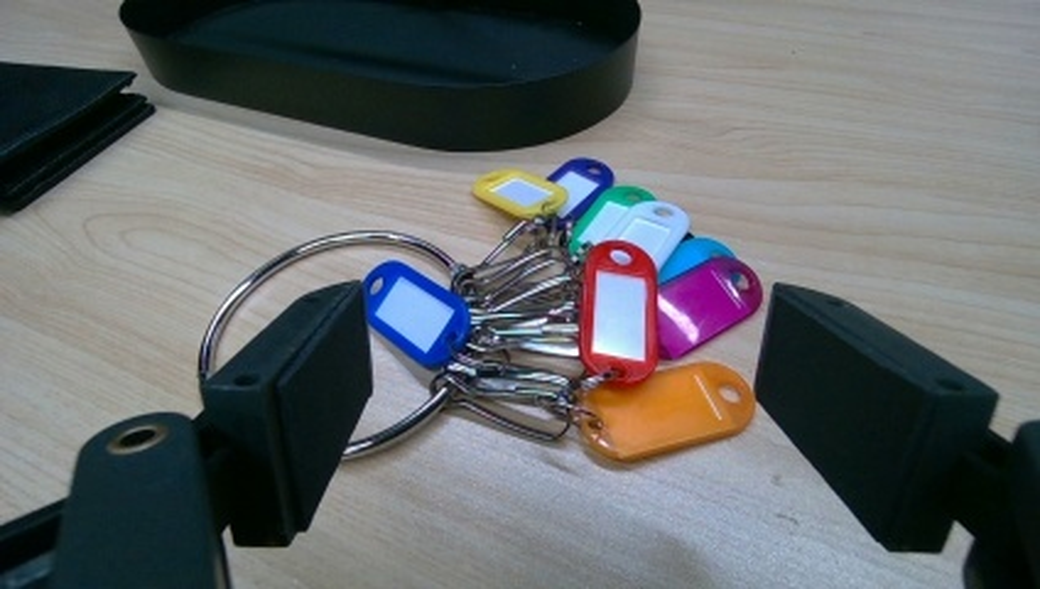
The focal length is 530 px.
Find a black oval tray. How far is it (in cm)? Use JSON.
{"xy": [516, 104], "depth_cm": 21.5}
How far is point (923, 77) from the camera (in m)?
0.263
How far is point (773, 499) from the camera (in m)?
0.124
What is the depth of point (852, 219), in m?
0.192
